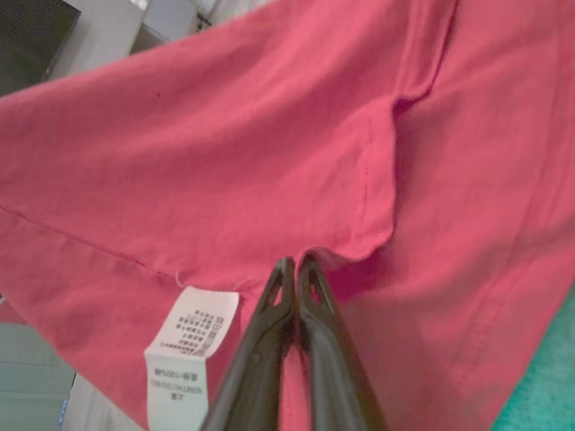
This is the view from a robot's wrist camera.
**If you measured straight from the point at (33, 23) to the point at (33, 30) with a ruler, what would you get?**
5 cm

**Guess how far the point at (23, 56) is from the lens.**
198 cm

**how far away is the point at (33, 23) from the camera in this shot**
207 cm

**Estimate, in the real 3D scene, the distance from the point at (23, 56) to the point at (67, 57).**
29 cm

